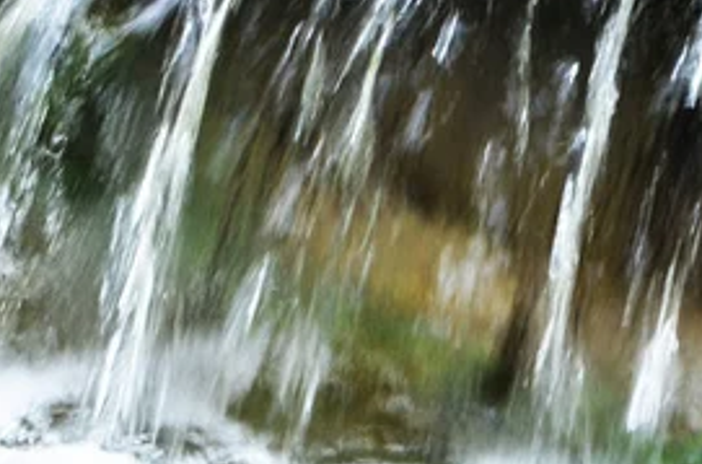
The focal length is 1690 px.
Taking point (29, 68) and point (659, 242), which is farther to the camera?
point (29, 68)

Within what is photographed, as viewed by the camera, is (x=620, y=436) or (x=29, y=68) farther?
(x=29, y=68)

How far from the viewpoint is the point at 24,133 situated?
511cm

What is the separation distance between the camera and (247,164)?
4763 mm

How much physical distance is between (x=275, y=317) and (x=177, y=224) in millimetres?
394

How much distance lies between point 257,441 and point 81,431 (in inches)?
19.0

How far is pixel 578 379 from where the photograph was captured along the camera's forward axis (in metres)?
4.20

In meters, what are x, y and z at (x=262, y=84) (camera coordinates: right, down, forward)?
(-0.25, -0.42, 4.77)

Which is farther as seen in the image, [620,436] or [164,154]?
[164,154]

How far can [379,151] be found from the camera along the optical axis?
462 centimetres

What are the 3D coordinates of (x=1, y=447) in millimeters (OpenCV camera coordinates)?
(-911, 561, 4562)

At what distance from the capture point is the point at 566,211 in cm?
432

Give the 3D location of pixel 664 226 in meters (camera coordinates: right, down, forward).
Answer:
(0.78, -0.01, 4.18)

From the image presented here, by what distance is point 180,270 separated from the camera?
477 cm

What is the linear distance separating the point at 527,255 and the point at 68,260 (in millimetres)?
1440

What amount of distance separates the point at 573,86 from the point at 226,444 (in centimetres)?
132

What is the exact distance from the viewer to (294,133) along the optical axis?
15.5 ft

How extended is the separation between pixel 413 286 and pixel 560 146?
54cm

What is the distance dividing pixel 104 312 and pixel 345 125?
2.91 ft

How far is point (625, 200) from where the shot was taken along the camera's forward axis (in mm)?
4273

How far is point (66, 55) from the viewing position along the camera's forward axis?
16.7 feet
